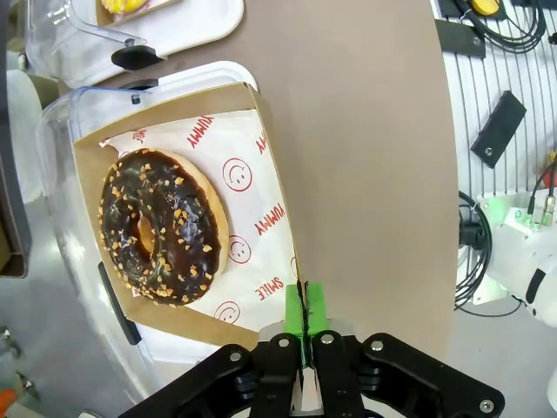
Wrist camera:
Depth estimate for the spot at pixel x=283, y=18, please. Round it. Say it as you would aloud. Answer: thirty-six centimetres
How far away does the spot at pixel x=488, y=126 sit from the point where this was shot? Round it. Say it as you would aloud. Answer: fifty-one centimetres
The spot at pixel x=147, y=90 is how far from the camera? Round it. Say it as you would aloud. Answer: thirty-six centimetres
What is the true 3D distance from the spot at pixel x=283, y=18 to the spot at pixel x=488, y=126? Round it. Say it as you would aloud. Answer: forty-five centimetres
Depth estimate for the spot at pixel x=248, y=64, please. Round it. Say it as you would aloud. Answer: thirty-seven centimetres
What distance is the spot at pixel x=440, y=23 from the camera at? Round it. Say it as you would aloud. Answer: forty-five centimetres
Estimate how far from the lens the spot at pixel x=496, y=49 is. Round it. Say it as you would aloud. Answer: forty-six centimetres
what's the real distance the spot at pixel x=407, y=183 to the spot at pixel x=147, y=90
Round it. Say it as you would aloud. Answer: thirty-seven centimetres
